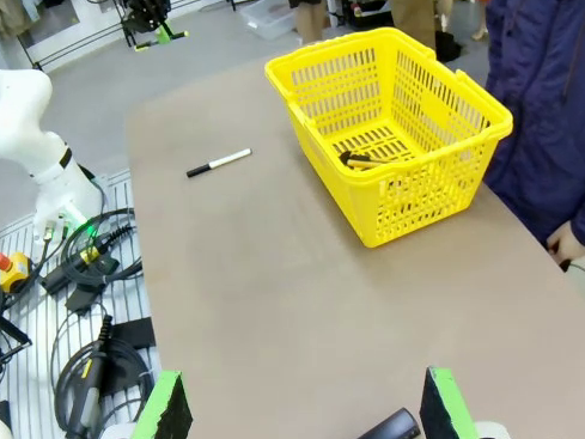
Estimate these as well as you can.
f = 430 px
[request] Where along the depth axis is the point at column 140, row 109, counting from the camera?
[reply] About 107.8 centimeters.
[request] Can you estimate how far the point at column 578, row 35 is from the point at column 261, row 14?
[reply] About 330.0 centimeters.
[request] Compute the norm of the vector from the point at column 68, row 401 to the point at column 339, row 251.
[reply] About 58.6 centimeters.
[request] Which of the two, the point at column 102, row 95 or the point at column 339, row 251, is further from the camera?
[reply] The point at column 102, row 95.
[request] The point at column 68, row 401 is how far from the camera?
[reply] About 70.5 centimeters.
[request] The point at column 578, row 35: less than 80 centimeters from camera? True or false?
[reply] True.
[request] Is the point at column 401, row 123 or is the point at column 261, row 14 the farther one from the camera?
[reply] The point at column 261, row 14.
